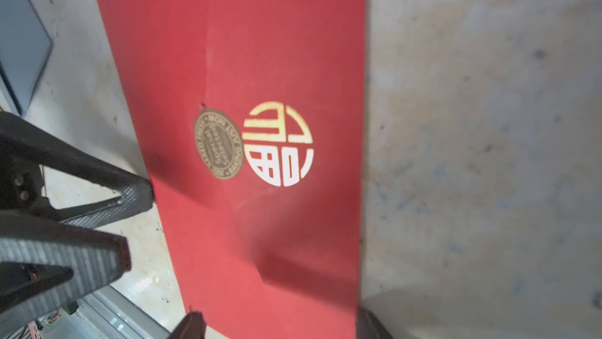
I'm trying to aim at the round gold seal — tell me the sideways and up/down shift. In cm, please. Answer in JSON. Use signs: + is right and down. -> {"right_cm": -2, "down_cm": -6}
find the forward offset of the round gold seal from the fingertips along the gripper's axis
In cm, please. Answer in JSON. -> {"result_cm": 3}
